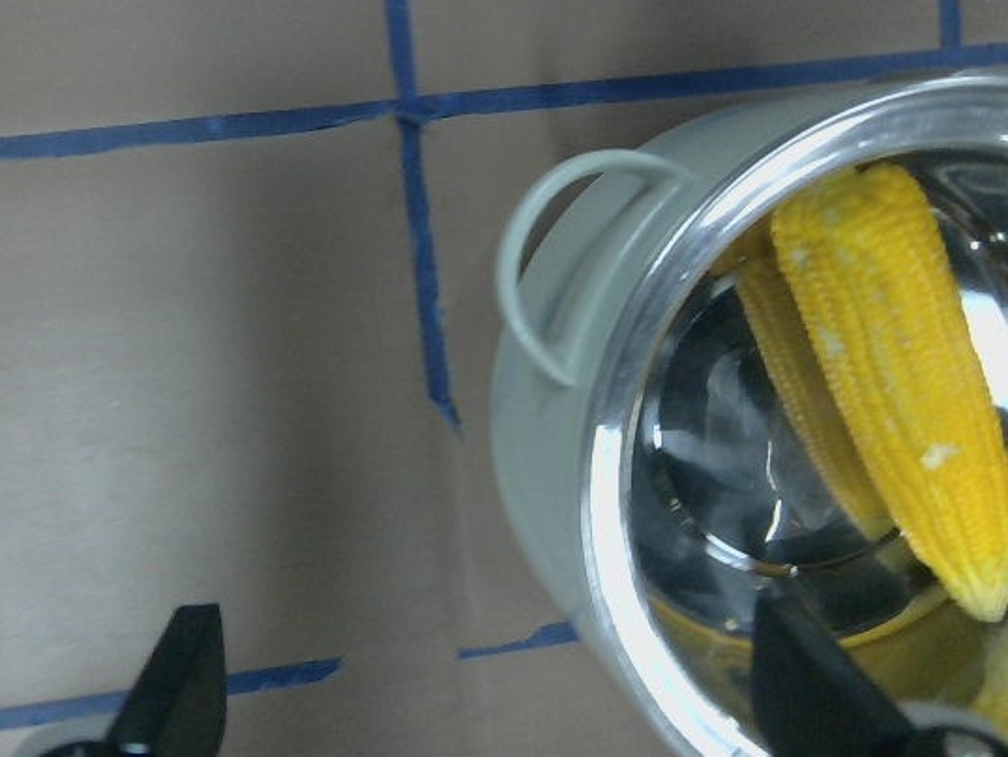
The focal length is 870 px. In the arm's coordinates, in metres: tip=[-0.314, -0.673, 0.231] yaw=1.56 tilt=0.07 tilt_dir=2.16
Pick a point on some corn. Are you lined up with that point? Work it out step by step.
Corn: at (860, 252)
Where the gripper would land: (415, 400)
Gap right in the picture: about 0.157 m
Gap up in the picture: about 0.064 m
Picture right, in the arm's axes = (cos(yaw), sin(yaw)) = (cos(1.56), sin(1.56)) = (0.011, 1.000)
Picture up, in the arm's axes = (-sin(yaw), cos(yaw)) = (-1.000, 0.011)
Move = gap right * picture right + gap up * picture up = 0.157 * (0.011, 1.000) + 0.064 * (-1.000, 0.011) = (-0.062, 0.158) m
Goal = tip + move = (-0.314, -0.673) + (-0.062, 0.158) = (-0.376, -0.515) m
Distance to move = sqrt((-0.062)^2 + 0.158^2) = 0.170 m
Lined up (within 0.02 m)? 0.170 >= 0.02, so no
